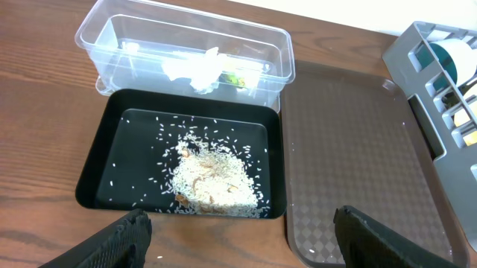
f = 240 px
distance from fingertips to the black tray at 127,152? Reply in plain English. -> Distance from the claw tips to the black tray at 127,152 is estimated at 32.2 centimeters.
